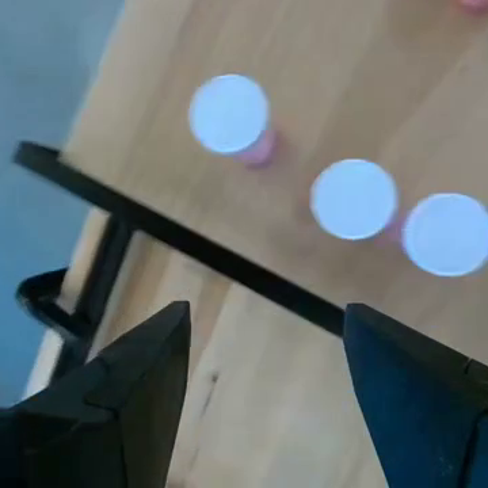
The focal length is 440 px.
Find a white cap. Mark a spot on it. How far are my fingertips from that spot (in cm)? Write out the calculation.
Where the fingertips would meet: pixel (276, 324), depth ≈ 11.0 cm
White cap: pixel (355, 202), depth ≈ 14.3 cm
Ahead = object depth − fingertip depth = 14.3 − 11.0 = 3.3 cm
Right of the fingertips ≈ 2.9 cm
Down from the fingertips ≈ -3.4 cm
Straight-line distance = √(ahead² + right² + down²) = √(3.3² + 2.9² + (-3.4)²) = 5.6 cm
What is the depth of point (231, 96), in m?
0.147
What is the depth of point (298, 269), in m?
0.208
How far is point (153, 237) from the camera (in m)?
0.186
